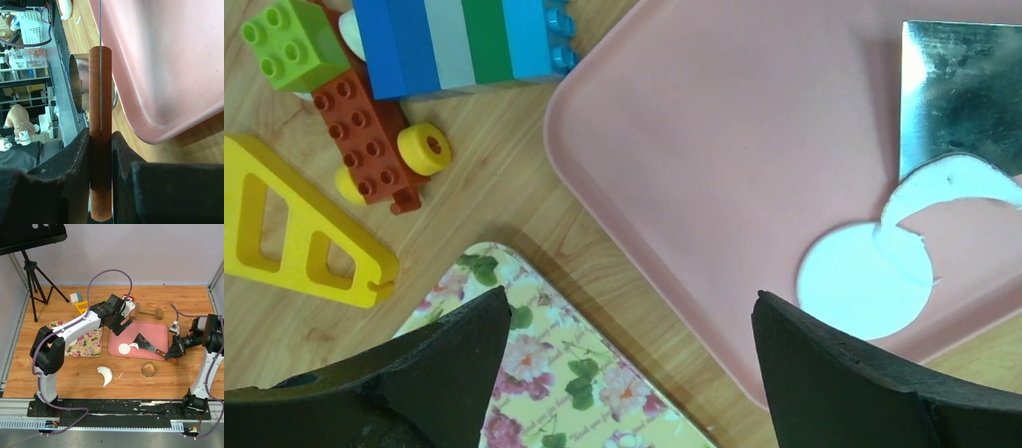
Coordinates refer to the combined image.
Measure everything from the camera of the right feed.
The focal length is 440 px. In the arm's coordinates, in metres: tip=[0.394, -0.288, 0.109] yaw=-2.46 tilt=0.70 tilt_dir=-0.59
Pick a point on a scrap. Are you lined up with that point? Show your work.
Scrap: pixel (952, 183)
Going straight down, the gripper lands at: (672, 241)
Gap right in the picture ≈ 0.125 m
Gap up in the picture ≈ 0.036 m
Picture right, in the arm's axes = (cos(yaw), sin(yaw)) = (cos(-2.46), sin(-2.46)) = (-0.777, -0.630)
Picture up, in the arm's axes = (-sin(yaw), cos(yaw)) = (0.630, -0.777)
Move = gap right × picture right + gap up × picture up = 0.125 × (-0.777, -0.630) + 0.036 × (0.630, -0.777) = (-0.074, -0.107) m
Target = tip + move = (0.394, -0.288) + (-0.074, -0.107) = (0.320, -0.395) m
Length of the move = √((-0.074)² + (-0.107)²) = 0.130 m
Lined up (within 0.02 m)? 0.130 ≥ 0.02, so no
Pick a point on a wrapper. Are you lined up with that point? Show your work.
Wrapper: pixel (861, 282)
Going straight down, the gripper lands at: (672, 241)
Gap right in the picture ≈ 0.096 m
Gap up in the picture ≈ -0.015 m
Picture right, in the arm's axes = (cos(yaw), sin(yaw)) = (cos(-2.46), sin(-2.46)) = (-0.777, -0.630)
Picture up, in the arm's axes = (-sin(yaw), cos(yaw)) = (0.630, -0.777)
Move = gap right × picture right + gap up × picture up = 0.096 × (-0.777, -0.630) + (-0.015) × (0.630, -0.777) = (-0.084, -0.049) m
Target = tip + move = (0.394, -0.288) + (-0.084, -0.049) = (0.310, -0.337) m
Length of the move = √((-0.084)² + (-0.049)²) = 0.097 m
Lined up (within 0.02 m)? 0.097 ≥ 0.02, so no
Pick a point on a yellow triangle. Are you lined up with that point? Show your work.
Yellow triangle: pixel (288, 228)
Going straight down, the gripper lands at: (672, 241)
Gap right in the picture ≈ -0.238 m
Gap up in the picture ≈ -0.001 m
Picture right, in the arm's axes = (cos(yaw), sin(yaw)) = (cos(-2.46), sin(-2.46)) = (-0.777, -0.630)
Picture up, in the arm's axes = (-sin(yaw), cos(yaw)) = (0.630, -0.777)
Move = gap right × picture right + gap up × picture up = -0.238 × (-0.777, -0.630) + (-0.001) × (0.630, -0.777) = (0.184, 0.151) m
Target = tip + move = (0.394, -0.288) + (0.184, 0.151) = (0.578, -0.137) m
Length of the move = √(0.184² + 0.151²) = 0.238 m
Lined up (within 0.02 m)? 0.238 ≥ 0.02, so no
